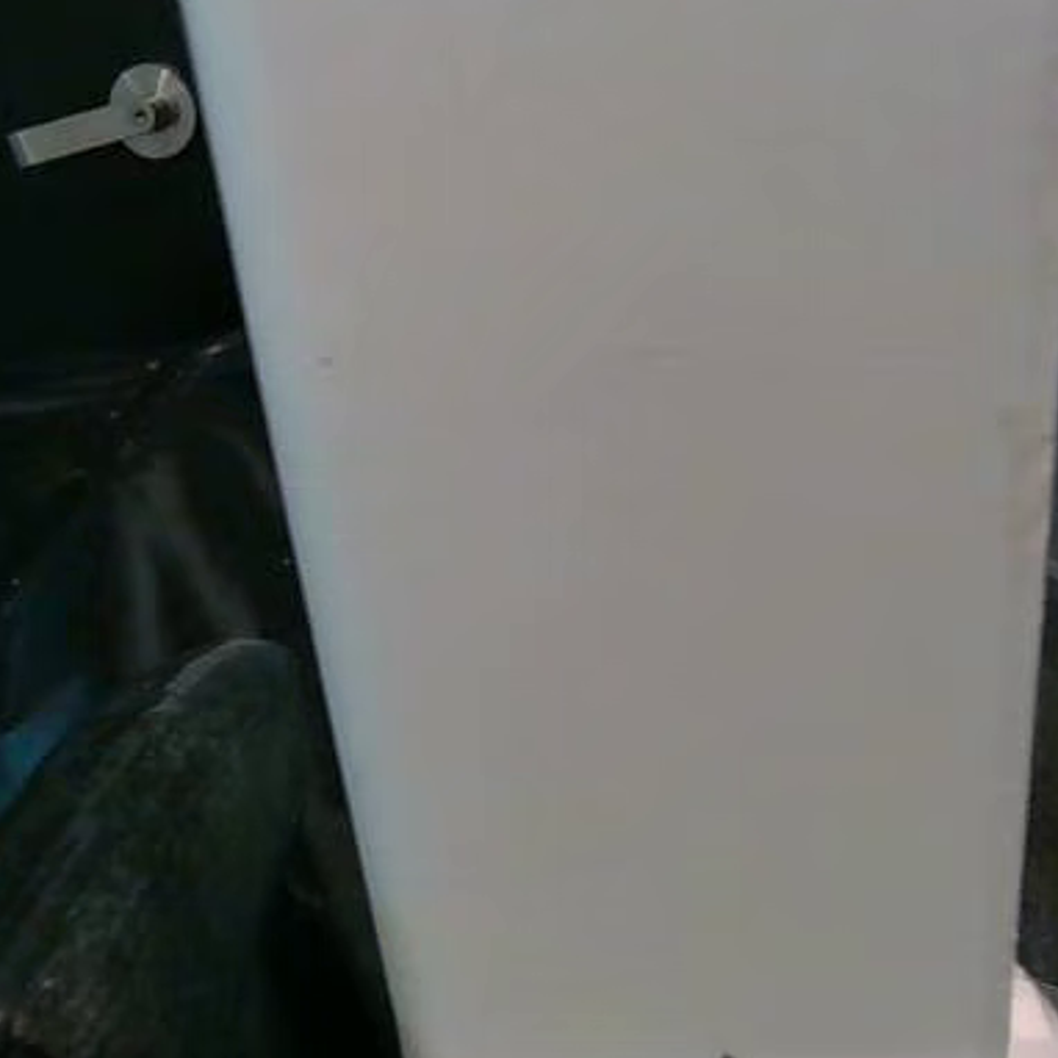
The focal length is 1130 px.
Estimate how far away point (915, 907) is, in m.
0.066
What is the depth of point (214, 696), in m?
0.083
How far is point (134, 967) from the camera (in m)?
0.065
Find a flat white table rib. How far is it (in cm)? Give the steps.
Location: (652, 535)
Edge pixels: (292, 534), (1048, 534)
Span in pixels = 1048 − 292 = 756 px
Physical span ≈ 4.1 cm
Depth = focal length × physical span ÷ span in pixels = 1130 × 4.1 ÷ 756 = 6.1 cm
